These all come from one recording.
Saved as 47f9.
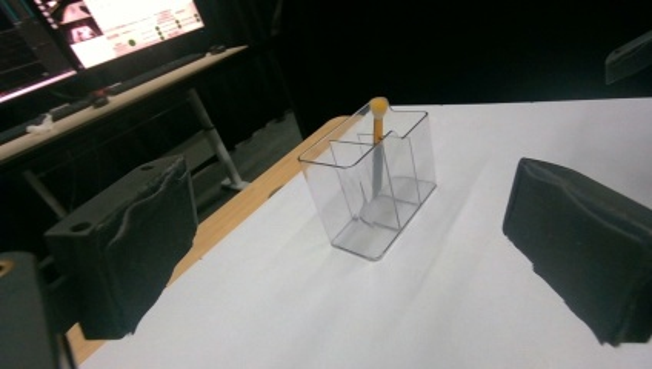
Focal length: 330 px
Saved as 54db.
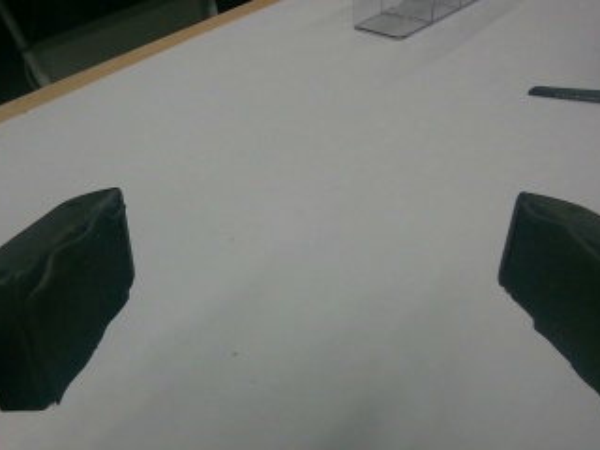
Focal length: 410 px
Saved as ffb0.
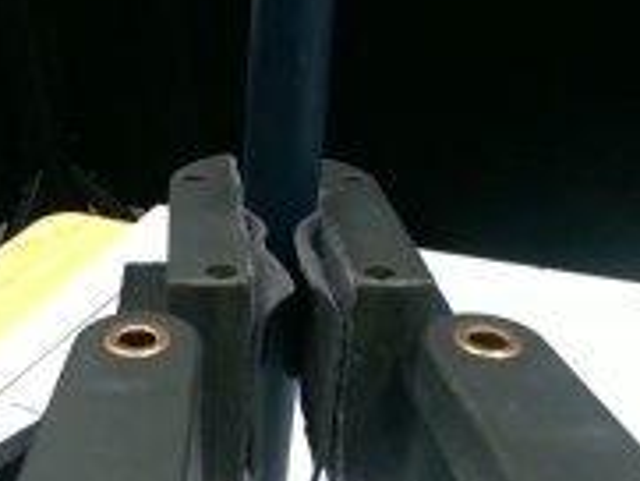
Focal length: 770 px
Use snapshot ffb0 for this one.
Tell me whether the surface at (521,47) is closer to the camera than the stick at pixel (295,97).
no
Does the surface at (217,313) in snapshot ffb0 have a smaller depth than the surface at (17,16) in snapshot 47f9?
yes
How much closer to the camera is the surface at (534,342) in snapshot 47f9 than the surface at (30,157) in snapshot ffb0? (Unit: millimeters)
1129 millimeters
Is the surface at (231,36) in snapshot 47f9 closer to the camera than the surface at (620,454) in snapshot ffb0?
no
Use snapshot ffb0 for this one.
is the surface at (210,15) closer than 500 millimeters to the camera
no
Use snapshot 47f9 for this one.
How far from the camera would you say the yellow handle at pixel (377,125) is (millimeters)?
roughly 259 millimeters
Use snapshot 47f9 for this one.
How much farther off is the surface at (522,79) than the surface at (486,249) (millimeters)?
roughly 649 millimeters
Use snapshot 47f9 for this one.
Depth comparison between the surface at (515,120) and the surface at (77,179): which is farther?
the surface at (77,179)
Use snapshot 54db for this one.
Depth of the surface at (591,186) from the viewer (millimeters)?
roughly 206 millimeters
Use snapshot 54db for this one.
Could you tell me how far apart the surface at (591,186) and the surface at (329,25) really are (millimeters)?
roughly 294 millimeters
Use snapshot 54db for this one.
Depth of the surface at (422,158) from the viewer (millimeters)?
roughly 238 millimeters
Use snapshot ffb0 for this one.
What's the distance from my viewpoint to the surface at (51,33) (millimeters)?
roughly 1255 millimeters
